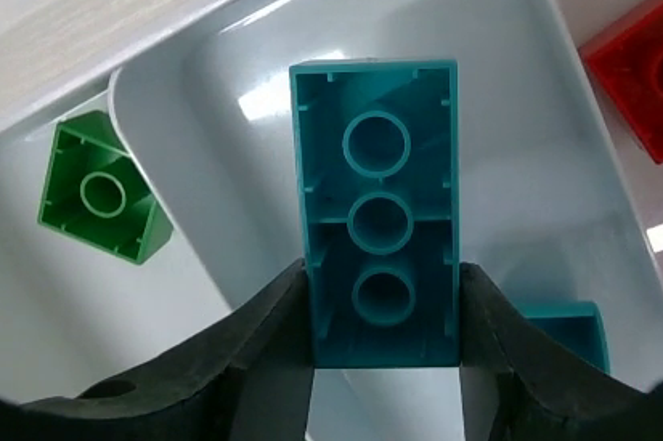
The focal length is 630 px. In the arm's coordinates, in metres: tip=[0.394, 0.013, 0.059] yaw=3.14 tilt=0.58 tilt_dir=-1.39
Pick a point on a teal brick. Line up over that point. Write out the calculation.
Teal brick: pixel (376, 201)
Spot straight below the gripper: (387, 276)
Offset right in the picture ≈ 0.000 m
Offset up in the picture ≈ 0.022 m
Picture right, in the arm's axes = (cos(yaw), sin(yaw)) = (cos(3.14), sin(3.14)) = (-1.000, 0.002)
Picture up, in the arm's axes = (-sin(yaw), cos(yaw)) = (-0.002, -1.000)
Move = offset right × picture right + offset up × picture up = 0.000 × (-1.000, 0.002) + 0.022 × (-0.002, -1.000) = (0.000, -0.022) m
Goal = tip + move = (0.394, 0.013) + (0.000, -0.022) = (0.394, -0.009) m
Distance to move = √(0.000² + (-0.022)²) = 0.022 m
Already lined up (within 0.02 m)? 0.022 ≥ 0.02, so no
